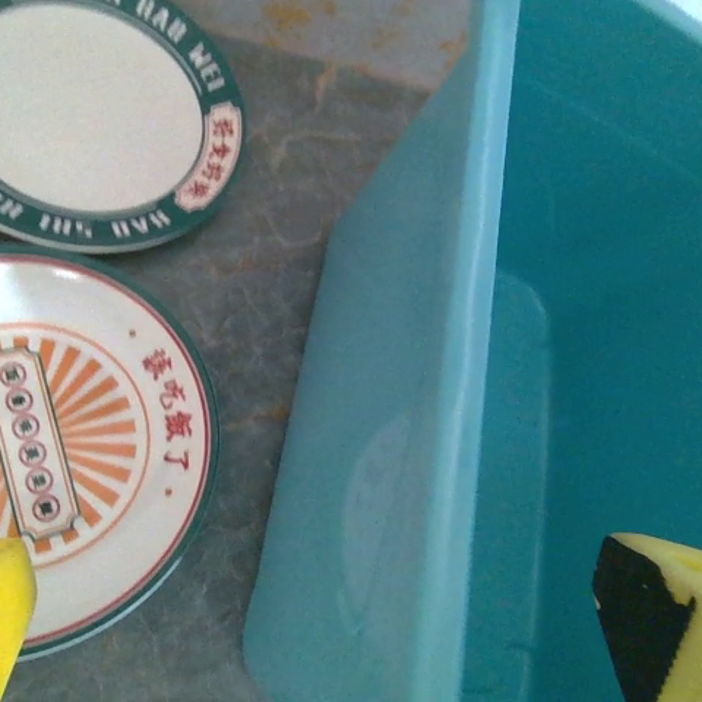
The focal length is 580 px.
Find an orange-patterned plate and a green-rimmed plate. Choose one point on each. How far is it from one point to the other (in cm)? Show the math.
Orange-patterned plate: at (25, 395), depth: about 27.0 cm
Green-rimmed plate: at (81, 125), depth: about 31.4 cm
Gap in the image plane: about 14.5 cm
Depth gap = 31.4 - 27.0 = 4.4 cm
Straight-line distance = sqrt(gap in the image plane^2 + depth gap^2) = sqrt(14.5^2 + 4.4^2) = 15.2 cm
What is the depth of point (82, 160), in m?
0.309
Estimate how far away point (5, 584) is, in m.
0.088
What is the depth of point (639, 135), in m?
0.276
